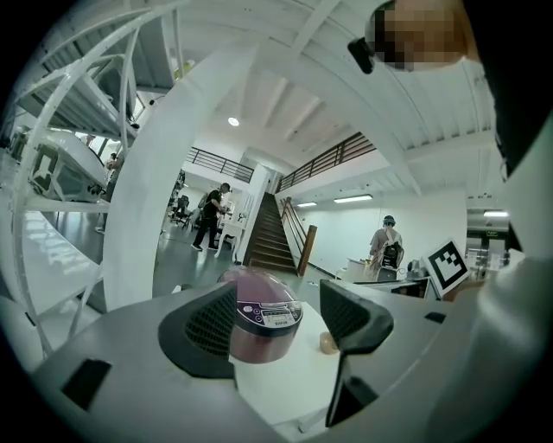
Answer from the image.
Say the depth of the railed mezzanine located at (323, 163). Don't use digits.
twelve feet
Which is closer to where the photo was taken from, the spot at pixel (244, 195) or the spot at pixel (252, 137)?
the spot at pixel (244, 195)
Distance from the railed mezzanine located at (323, 163) to the spot at pixel (252, 137)? Don't use digits.
sixteen feet
Give me the range from the camera to the spot at pixel (288, 167). Don't use digits.
twenty-five feet
How far from the camera would you say the spot at pixel (193, 162) is? Don't use digits.
eighteen feet
